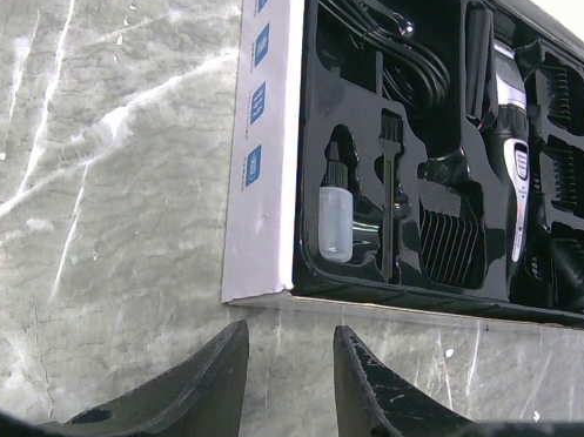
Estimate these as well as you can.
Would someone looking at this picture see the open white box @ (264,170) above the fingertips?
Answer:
Yes.
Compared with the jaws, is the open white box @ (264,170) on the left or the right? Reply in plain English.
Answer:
To line up with the open white box @ (264,170), the gripper must shift left.
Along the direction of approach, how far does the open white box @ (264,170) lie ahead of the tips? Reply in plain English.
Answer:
Measured along the approach axis, the fingertips are short of the open white box @ (264,170) by 75 millimeters.
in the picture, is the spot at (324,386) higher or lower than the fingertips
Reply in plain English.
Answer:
The spot at (324,386) is lower in the picture.
